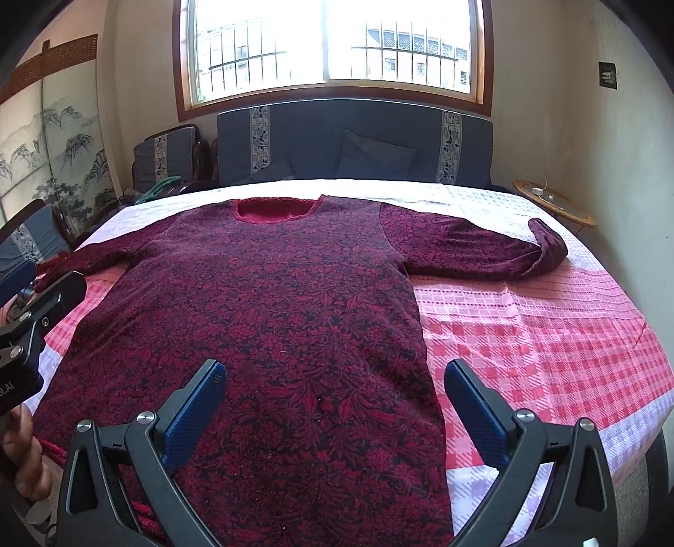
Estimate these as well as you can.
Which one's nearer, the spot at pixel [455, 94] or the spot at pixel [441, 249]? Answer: the spot at pixel [441, 249]
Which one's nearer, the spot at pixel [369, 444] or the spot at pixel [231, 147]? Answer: the spot at pixel [369, 444]
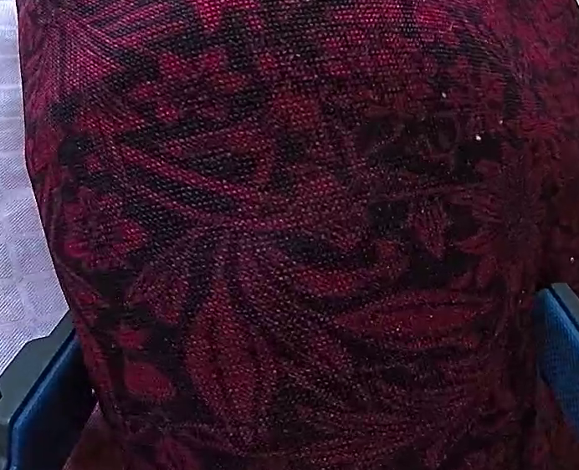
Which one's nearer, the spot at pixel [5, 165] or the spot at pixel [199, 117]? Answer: the spot at pixel [199, 117]
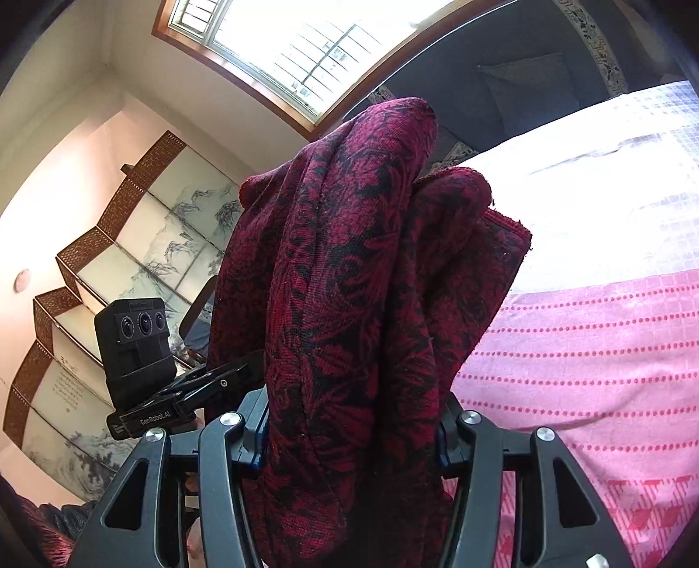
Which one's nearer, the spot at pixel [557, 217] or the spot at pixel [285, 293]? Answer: the spot at pixel [285, 293]
